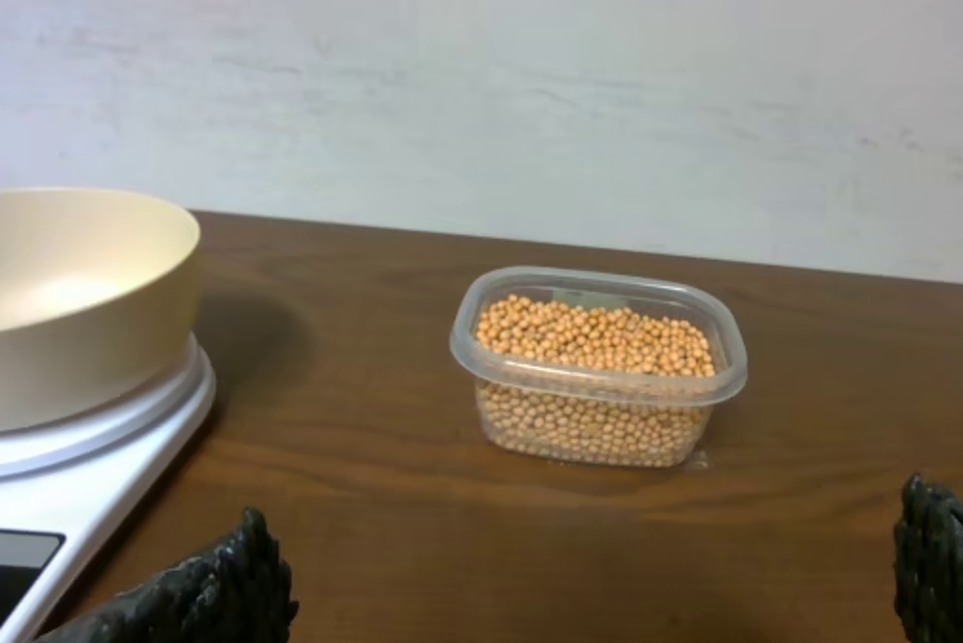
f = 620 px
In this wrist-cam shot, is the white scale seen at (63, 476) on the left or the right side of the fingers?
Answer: left
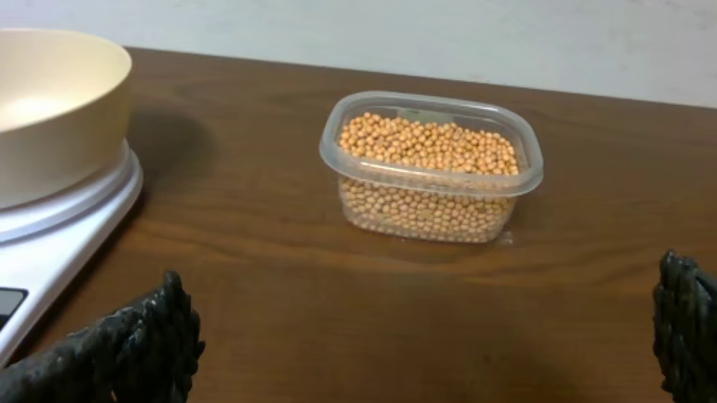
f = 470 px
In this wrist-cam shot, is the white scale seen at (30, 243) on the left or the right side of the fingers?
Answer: left
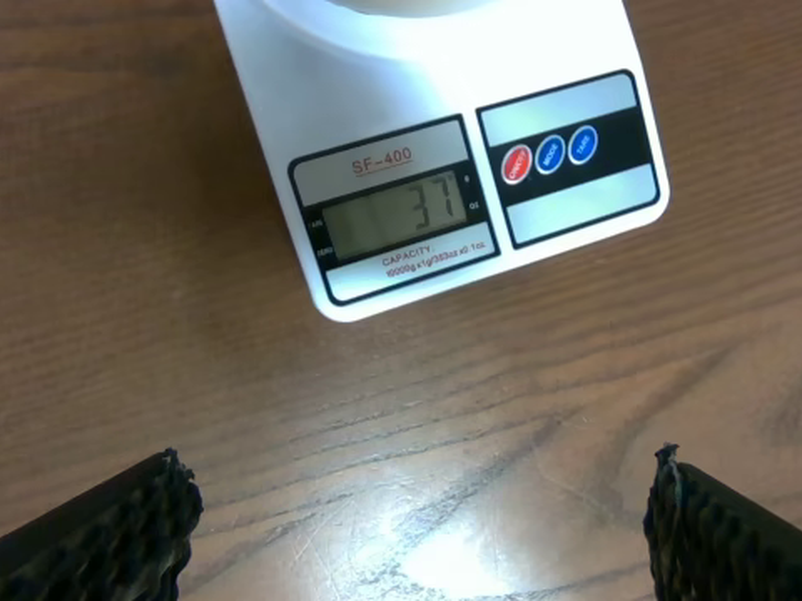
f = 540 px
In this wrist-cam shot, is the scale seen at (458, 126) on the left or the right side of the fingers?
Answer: right
